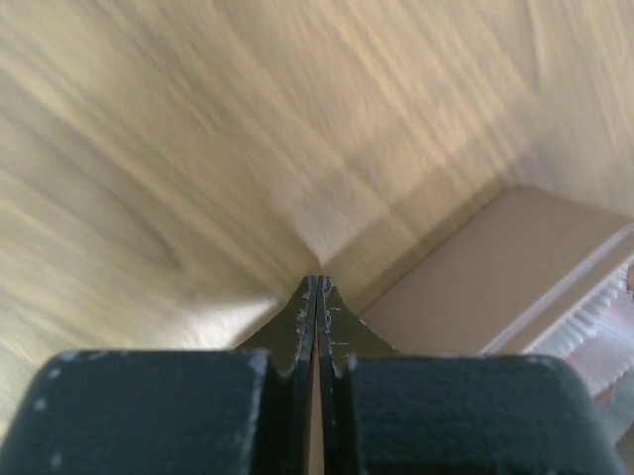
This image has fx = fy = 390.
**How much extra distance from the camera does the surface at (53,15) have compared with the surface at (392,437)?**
The surface at (53,15) is farther by 0.068 m.

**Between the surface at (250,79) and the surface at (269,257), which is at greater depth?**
The surface at (269,257).

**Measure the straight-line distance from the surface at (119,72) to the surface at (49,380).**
Just about 0.100 m.

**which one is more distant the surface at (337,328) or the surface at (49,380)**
The surface at (337,328) sits farther back.

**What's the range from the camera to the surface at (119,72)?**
0.107 m, roughly.

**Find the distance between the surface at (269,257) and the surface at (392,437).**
Close to 0.115 m.

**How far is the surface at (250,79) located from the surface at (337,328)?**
Just about 0.079 m.

